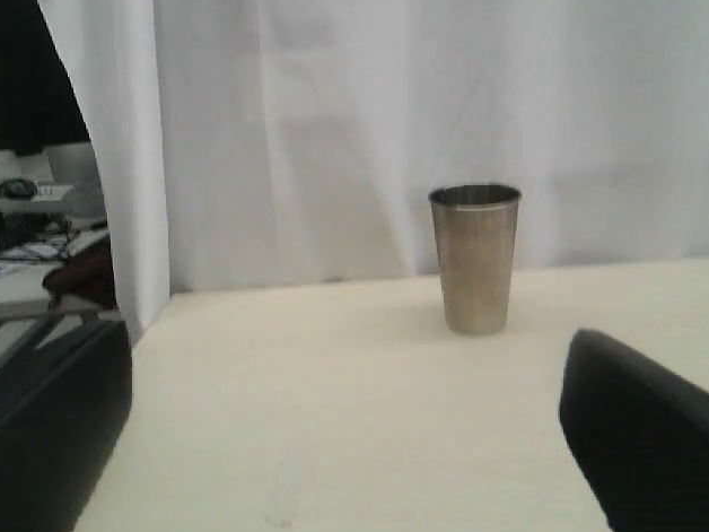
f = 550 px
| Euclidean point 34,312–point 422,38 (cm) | 61 |
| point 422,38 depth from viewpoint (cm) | 61 |
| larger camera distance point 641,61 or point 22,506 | point 641,61 |
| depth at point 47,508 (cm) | 8 |
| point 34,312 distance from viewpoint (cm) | 75 |
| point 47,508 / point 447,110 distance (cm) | 61 |
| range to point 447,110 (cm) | 63 |
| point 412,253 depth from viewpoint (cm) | 70 |
